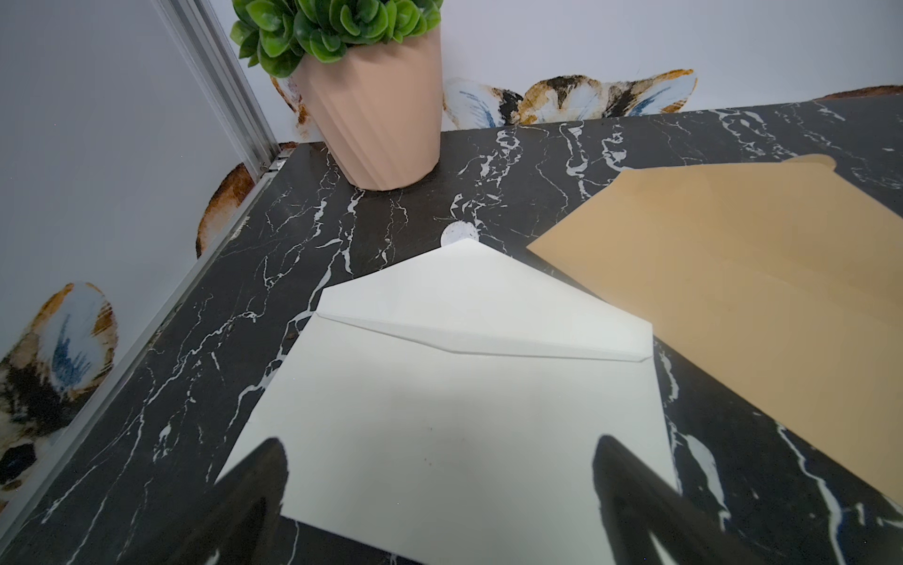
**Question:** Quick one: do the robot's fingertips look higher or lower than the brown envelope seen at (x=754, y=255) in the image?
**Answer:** Lower

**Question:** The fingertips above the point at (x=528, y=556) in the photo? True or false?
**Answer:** True

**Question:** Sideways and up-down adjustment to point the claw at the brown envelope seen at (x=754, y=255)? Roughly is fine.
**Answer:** Right 206 mm, up 5 mm

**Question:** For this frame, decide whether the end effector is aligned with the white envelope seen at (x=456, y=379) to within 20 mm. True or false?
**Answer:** False

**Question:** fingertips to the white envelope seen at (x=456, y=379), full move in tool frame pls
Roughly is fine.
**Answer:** Right 8 mm, down 44 mm, forward 75 mm

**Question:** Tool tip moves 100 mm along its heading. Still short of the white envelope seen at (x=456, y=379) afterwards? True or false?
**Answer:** False

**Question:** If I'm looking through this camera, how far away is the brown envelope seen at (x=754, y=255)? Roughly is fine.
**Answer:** 207 mm

